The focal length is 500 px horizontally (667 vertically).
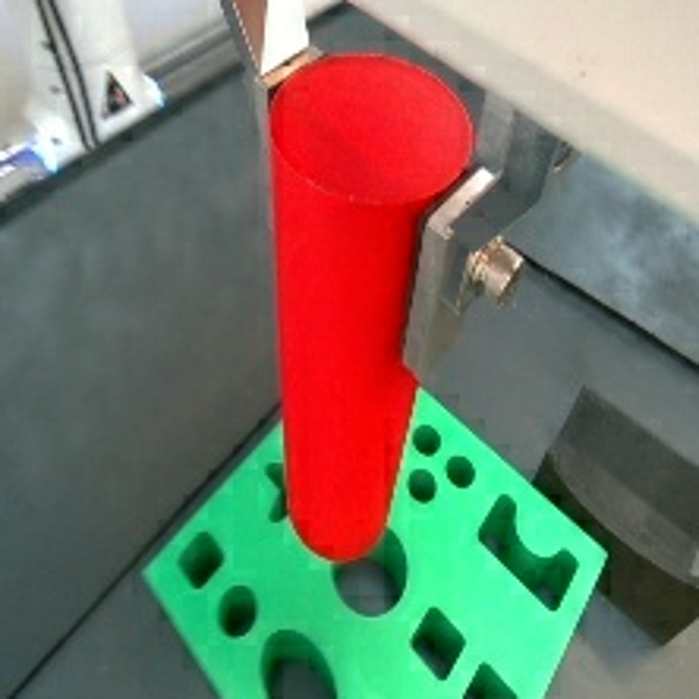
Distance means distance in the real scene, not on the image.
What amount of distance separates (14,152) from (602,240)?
675 mm

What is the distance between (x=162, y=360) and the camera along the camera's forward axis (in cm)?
39.7

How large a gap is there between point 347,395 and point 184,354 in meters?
0.29

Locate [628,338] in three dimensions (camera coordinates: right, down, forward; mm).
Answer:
(289, -8, 525)

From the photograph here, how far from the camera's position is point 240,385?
1.436ft

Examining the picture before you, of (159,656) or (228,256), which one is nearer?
(159,656)

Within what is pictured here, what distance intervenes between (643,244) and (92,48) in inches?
22.72

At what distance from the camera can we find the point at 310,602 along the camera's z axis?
32.3 cm

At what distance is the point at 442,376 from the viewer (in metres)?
0.49

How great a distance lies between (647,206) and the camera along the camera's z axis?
52.4cm

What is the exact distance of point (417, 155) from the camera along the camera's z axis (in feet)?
0.38

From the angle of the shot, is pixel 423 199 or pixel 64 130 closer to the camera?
pixel 423 199

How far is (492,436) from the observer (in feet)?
1.50

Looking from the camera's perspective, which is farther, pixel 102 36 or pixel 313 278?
pixel 102 36

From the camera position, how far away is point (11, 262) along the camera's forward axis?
1.102ft

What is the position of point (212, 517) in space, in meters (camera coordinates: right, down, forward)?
(-0.100, 0.092, 0.352)

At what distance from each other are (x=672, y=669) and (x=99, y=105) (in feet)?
2.06

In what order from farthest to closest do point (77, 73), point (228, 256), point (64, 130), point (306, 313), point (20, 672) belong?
point (64, 130), point (77, 73), point (228, 256), point (20, 672), point (306, 313)

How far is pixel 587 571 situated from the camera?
0.34 meters

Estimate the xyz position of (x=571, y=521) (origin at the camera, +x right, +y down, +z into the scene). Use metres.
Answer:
(0.160, 0.093, 0.360)

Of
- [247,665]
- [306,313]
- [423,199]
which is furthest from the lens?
[247,665]

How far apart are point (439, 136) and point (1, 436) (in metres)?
0.34

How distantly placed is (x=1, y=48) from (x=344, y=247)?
2.652 ft
